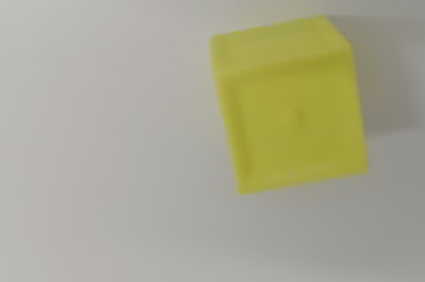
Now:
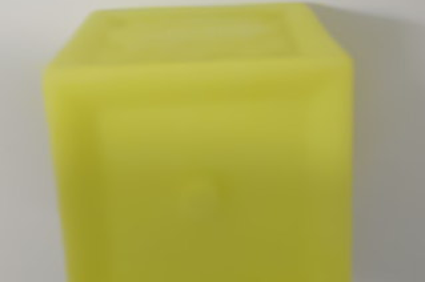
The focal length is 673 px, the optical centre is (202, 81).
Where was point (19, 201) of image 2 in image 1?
[183, 147]
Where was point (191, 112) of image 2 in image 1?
[282, 80]
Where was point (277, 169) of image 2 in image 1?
[325, 100]
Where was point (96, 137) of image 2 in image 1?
[240, 98]
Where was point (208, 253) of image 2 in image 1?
[298, 145]
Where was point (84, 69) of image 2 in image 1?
[231, 69]
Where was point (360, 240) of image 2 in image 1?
[374, 139]
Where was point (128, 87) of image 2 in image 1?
[252, 73]
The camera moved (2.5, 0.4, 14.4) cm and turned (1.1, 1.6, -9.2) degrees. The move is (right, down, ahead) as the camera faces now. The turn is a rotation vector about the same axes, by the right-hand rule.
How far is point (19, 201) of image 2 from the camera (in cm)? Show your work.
In image 1: (183, 147)
Lens distortion: small
Without the rotation = (183, 147) rotated by (-1.1, -1.6, 9.2) degrees = (153, 155)
Shift in x = 153 - 19 = 134 px
Pixels from centre = 153 - 202 = -49 px
Depth = (focal length * move right - pixels from centre * move ahead) / shift = (673 * 2.5 - (-49) * 14.4) / 134 = (1682.5 - (-705.6)) / 134 = 2388.1 / 134 = 17.8 cm
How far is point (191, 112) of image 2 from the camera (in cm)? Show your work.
In image 1: (282, 80)
Lens distortion: small
Without the rotation = (282, 80) rotated by (-1.1, -1.6, 9.2) degrees = (261, 104)
Shift in x = 261 - 191 = 70 px
Pixels from centre = 261 - 202 = 59 px
Depth = (focal length * move right - pixels from centre * move ahead) / shift = (673 * 2.5 - 59 * 14.4) / 70 = (1682.5 - 849.6) / 70 = 832.9 / 70 = 11.9 cm
